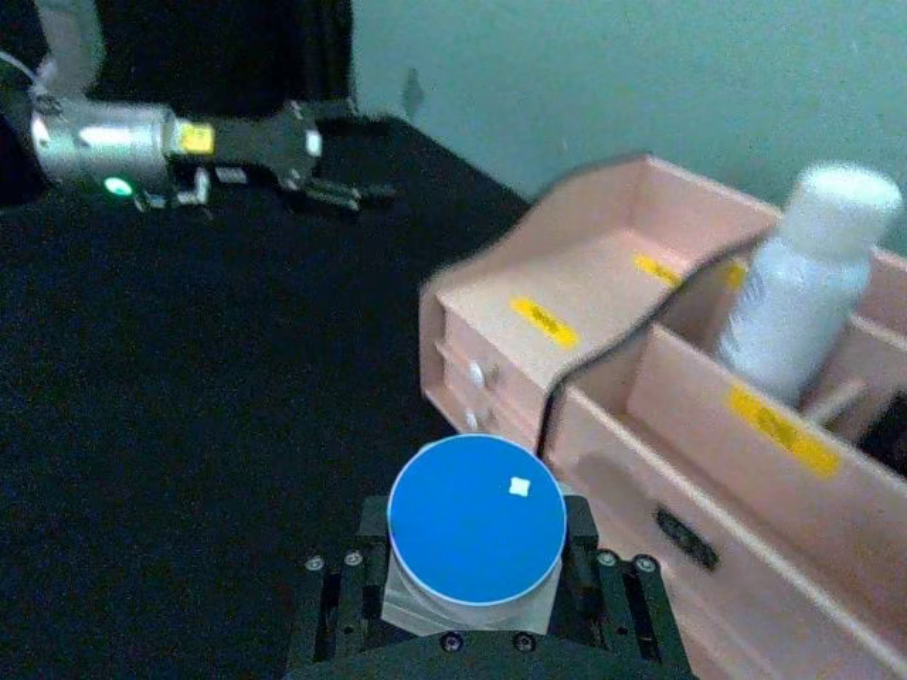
- open gripper how much for the blue lid? I need it in centimeters. Leave out the unit.
= 4.7
- The blue lid and the white bottle: which of them is farther from the lens?
= white bottle
- Report the depth value at the yellow label located at column 824, row 461. I need it in centimeters. Leave out the unit.
= 22.6
